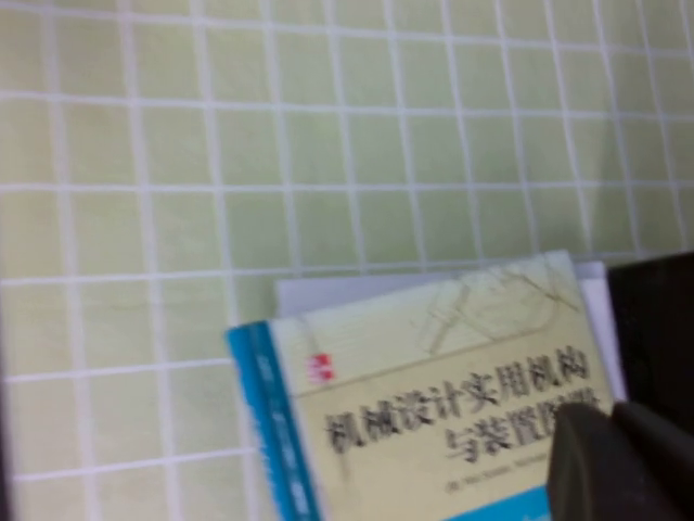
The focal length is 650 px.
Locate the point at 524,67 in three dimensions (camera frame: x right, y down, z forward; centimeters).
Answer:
(13.1, -14.1, 46.4)

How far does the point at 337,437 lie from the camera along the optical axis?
0.332 meters

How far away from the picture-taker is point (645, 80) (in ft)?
1.612

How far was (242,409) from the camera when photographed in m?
0.373

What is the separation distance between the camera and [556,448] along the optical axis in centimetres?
11.4

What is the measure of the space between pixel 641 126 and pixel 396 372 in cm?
28.2

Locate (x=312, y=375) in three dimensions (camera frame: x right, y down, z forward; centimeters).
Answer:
(-1.3, 5.5, 33.5)

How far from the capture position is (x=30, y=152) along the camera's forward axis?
36.7 cm

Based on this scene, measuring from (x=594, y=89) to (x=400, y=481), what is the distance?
0.317 meters

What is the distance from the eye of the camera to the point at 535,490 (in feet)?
1.161

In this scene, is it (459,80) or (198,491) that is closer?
(198,491)

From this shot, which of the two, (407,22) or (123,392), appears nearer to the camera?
(123,392)

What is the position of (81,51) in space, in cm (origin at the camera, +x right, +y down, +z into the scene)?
(-14.9, -12.6, 38.4)

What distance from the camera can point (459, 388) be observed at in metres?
0.356

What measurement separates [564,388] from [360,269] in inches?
5.36

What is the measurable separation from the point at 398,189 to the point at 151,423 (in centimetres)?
20.6

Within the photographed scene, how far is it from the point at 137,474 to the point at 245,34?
269 millimetres

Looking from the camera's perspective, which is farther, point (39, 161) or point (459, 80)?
point (459, 80)

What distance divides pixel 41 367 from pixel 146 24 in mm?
209

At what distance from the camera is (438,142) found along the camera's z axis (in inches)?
17.16

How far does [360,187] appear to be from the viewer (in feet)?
1.363
